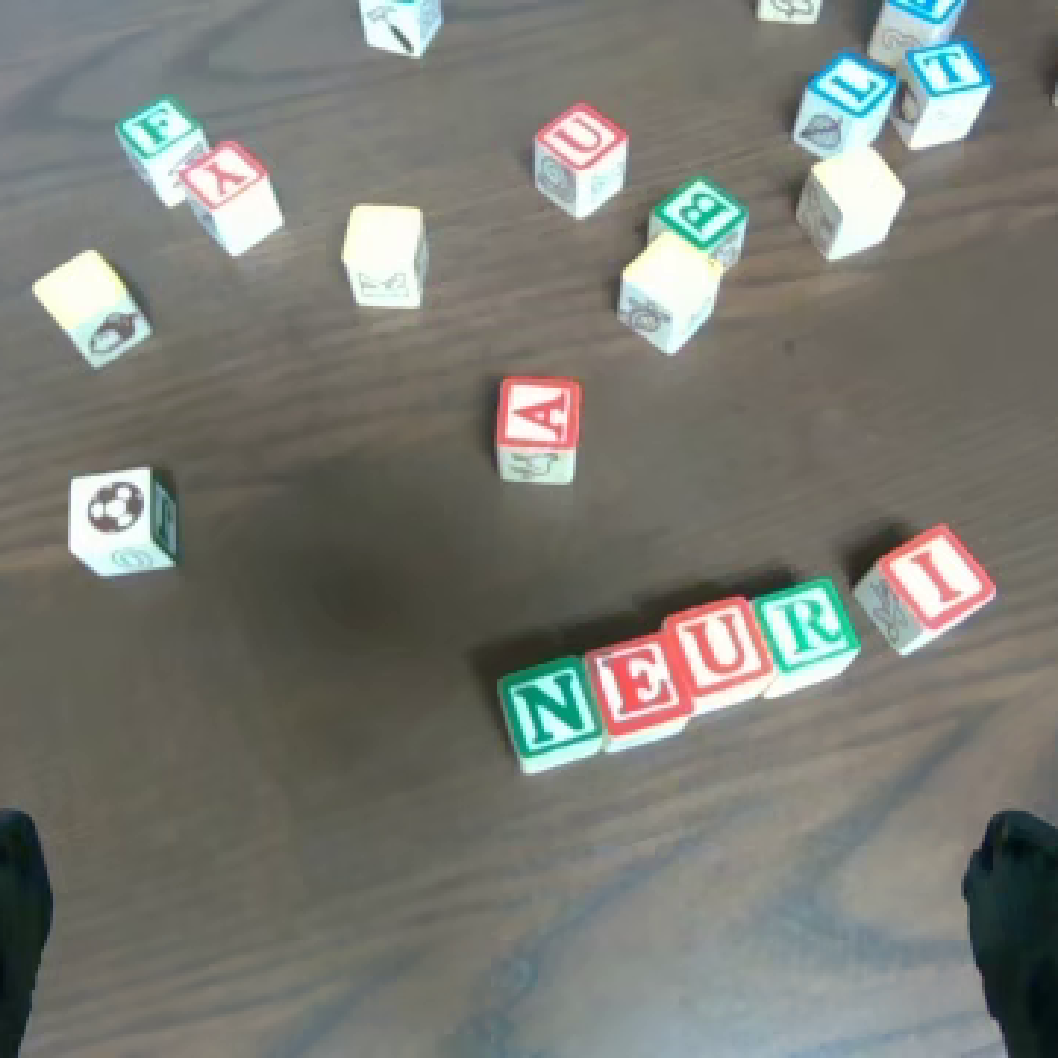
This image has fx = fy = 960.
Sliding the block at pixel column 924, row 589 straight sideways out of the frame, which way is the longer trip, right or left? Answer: Left.
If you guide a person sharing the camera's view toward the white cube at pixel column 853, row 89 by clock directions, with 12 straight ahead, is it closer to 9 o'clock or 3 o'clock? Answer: 3 o'clock.
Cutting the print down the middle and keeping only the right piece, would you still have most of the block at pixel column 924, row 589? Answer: Yes.
